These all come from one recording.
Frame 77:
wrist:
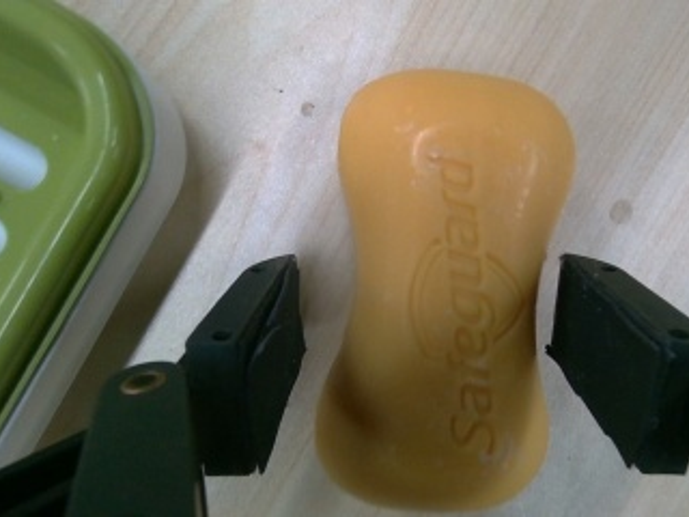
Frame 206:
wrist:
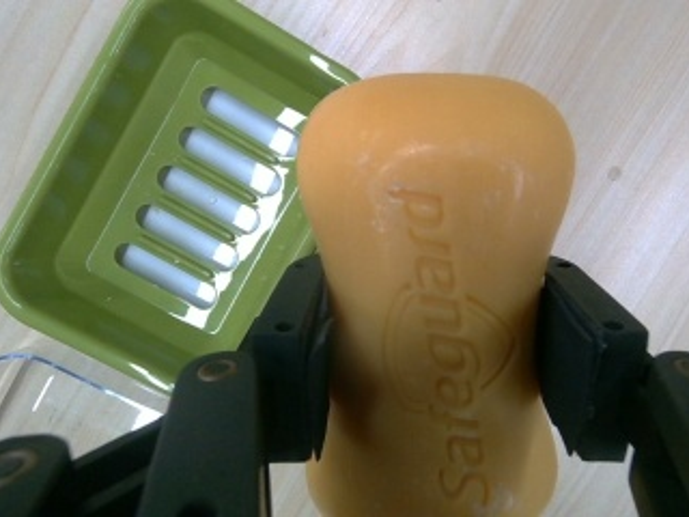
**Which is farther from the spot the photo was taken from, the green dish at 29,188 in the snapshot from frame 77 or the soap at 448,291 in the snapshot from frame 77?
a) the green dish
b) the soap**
a) the green dish

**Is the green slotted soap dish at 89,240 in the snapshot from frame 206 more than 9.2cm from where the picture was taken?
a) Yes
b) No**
a) Yes

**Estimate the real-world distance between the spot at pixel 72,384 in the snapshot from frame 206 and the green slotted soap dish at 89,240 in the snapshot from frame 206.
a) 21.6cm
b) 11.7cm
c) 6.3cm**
c) 6.3cm

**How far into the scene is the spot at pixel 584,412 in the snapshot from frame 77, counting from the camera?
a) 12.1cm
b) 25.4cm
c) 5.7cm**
a) 12.1cm

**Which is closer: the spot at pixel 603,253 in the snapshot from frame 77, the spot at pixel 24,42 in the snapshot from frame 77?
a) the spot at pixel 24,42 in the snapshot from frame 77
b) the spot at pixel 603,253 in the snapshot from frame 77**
a) the spot at pixel 24,42 in the snapshot from frame 77

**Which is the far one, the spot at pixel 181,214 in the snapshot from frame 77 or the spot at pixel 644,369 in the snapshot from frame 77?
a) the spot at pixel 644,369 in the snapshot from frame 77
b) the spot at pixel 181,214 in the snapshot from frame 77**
b) the spot at pixel 181,214 in the snapshot from frame 77

